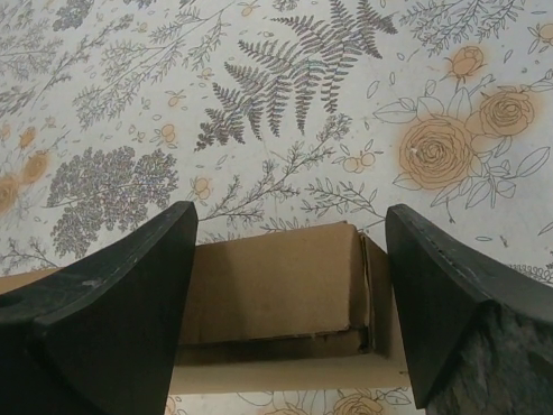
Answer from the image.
Input: Project the fingertip-to-floral cloth at (301, 54) vector onto the approach axis: how long is it (centimeters)? Leave out the unit.
Output: 18.4
Input: How much distance separates the camera from the box at (291, 317) (centimeters)? Leave out the unit.
Output: 13.2
Input: Check whether the end effector's approach axis comes within 5 centimetres of the floral cloth at (301, 54).
Output: no
